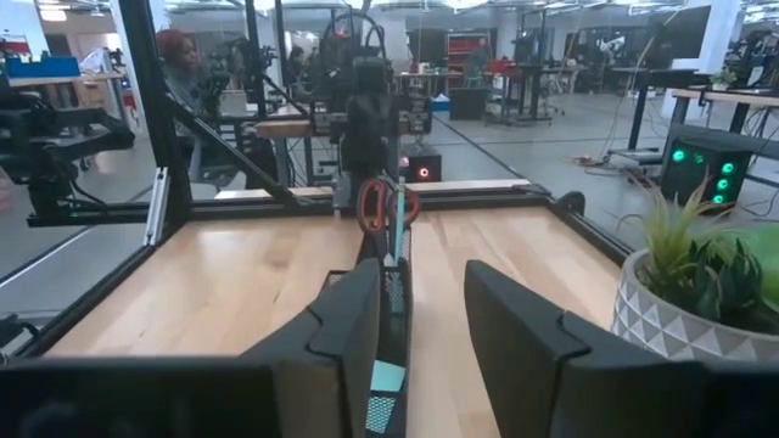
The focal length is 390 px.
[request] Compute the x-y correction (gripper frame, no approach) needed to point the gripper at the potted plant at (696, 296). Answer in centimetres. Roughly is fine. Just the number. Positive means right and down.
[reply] [+19, +8]
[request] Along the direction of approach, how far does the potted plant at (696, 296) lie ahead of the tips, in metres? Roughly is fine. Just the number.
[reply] 0.13
